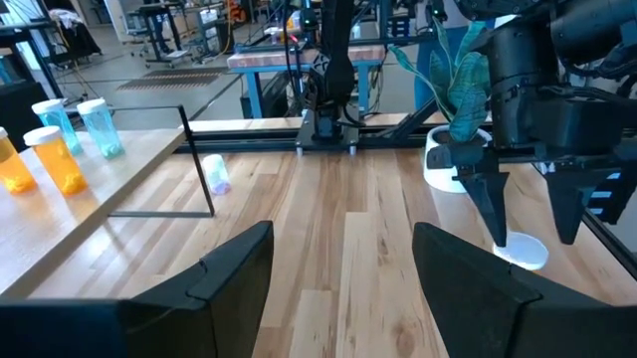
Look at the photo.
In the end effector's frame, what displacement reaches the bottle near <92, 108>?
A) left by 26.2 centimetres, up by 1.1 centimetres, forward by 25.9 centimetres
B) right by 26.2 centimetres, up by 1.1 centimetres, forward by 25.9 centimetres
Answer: A
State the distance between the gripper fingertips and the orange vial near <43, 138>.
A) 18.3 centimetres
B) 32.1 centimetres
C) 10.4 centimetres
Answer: B
